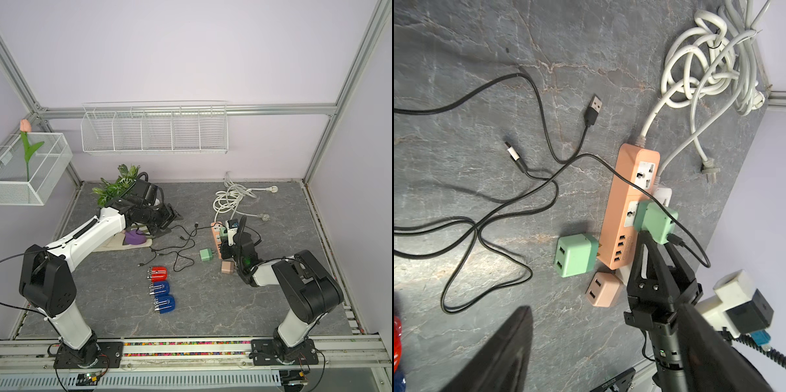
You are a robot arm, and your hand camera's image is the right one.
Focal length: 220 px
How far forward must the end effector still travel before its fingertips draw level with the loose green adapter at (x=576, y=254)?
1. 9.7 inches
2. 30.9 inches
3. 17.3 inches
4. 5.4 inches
4. 5.4 inches
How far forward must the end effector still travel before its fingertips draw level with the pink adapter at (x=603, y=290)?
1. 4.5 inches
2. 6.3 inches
2. 6.3 inches
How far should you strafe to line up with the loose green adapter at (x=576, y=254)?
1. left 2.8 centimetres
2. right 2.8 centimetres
1. left 2.8 centimetres
